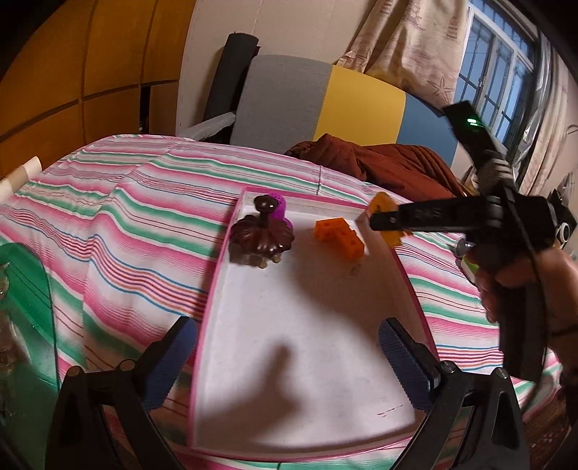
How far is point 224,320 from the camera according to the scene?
176mm

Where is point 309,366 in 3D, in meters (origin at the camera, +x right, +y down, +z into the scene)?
(0.018, 0.091, 0.160)

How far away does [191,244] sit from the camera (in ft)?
0.772

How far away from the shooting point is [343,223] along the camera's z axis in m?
0.277

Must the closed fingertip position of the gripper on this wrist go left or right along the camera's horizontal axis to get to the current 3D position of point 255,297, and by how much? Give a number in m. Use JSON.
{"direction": "left", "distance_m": 0.029}

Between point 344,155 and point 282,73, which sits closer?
point 344,155

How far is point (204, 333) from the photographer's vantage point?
13.9 centimetres

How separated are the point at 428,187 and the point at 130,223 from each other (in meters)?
0.638

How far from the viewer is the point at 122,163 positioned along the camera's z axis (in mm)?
357

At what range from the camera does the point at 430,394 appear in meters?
0.056

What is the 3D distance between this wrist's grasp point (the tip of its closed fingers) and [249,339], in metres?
0.060

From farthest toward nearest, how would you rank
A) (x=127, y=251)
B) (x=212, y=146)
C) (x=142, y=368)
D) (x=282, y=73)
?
(x=282, y=73) → (x=212, y=146) → (x=127, y=251) → (x=142, y=368)

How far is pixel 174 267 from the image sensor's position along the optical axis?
206 millimetres

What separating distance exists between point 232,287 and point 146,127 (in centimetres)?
117.3

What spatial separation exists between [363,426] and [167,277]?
0.219m

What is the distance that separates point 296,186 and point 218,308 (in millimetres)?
272

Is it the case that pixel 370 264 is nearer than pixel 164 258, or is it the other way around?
pixel 164 258

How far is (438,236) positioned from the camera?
0.397 m

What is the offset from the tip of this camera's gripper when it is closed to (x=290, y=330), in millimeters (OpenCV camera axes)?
(3, 31, 51)

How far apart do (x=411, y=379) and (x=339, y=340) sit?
0.114 metres

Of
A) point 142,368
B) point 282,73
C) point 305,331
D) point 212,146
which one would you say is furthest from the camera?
point 282,73

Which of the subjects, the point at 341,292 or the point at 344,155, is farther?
the point at 344,155

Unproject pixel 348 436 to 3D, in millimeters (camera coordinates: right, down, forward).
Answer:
(46, 136, 117)

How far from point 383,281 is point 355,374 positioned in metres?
0.122

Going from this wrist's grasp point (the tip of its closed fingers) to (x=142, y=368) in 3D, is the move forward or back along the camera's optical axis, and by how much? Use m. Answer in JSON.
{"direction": "back", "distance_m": 0.068}

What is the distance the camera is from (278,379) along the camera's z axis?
147 mm

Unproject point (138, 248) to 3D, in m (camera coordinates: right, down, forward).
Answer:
(-0.170, -0.005, 0.214)
